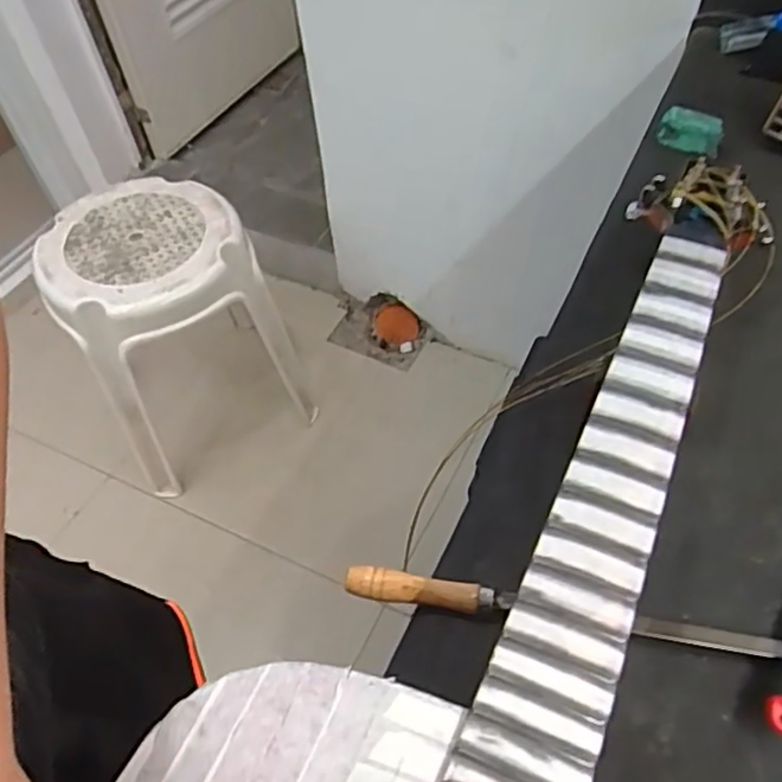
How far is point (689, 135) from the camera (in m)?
0.66
